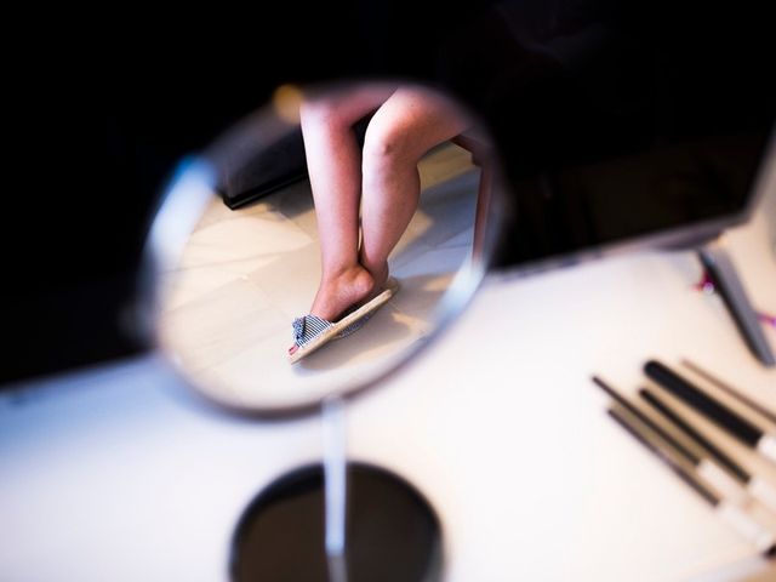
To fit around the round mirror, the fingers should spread 170 mm.
